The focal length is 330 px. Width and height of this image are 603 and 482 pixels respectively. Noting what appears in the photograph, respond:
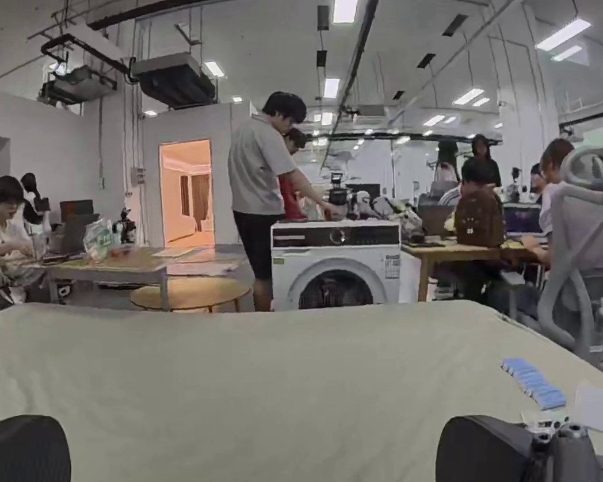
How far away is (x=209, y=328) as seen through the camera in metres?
0.972

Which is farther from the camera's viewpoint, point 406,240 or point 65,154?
point 65,154

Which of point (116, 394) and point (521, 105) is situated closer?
point (116, 394)

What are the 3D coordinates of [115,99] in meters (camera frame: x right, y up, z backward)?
(-3.529, 2.860, -5.341)

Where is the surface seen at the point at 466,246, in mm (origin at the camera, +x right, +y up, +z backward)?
(785, -17, -1438)

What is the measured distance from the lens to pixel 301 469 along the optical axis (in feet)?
1.276

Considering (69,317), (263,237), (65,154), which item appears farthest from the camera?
(65,154)

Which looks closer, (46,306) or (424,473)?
(424,473)

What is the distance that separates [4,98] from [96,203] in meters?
2.743

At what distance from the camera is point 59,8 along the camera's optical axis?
13.102 ft

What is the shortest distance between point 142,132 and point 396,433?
7.039 meters

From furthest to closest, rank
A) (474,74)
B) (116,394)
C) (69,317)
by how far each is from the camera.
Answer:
(474,74) > (69,317) > (116,394)

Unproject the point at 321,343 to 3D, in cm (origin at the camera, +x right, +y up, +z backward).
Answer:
(5.9, -27.5, -85.3)

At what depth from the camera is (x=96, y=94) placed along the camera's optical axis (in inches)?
196.93

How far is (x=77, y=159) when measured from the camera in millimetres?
4956

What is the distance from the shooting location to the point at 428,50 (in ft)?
23.297

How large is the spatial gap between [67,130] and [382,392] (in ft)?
21.142

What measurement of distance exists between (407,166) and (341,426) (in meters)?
7.862

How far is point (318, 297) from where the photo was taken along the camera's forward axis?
1.507 meters

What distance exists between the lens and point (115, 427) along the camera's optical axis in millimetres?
438

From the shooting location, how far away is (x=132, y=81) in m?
5.109

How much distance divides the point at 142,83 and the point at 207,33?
2584 millimetres

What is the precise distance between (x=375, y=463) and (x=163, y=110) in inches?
282.48
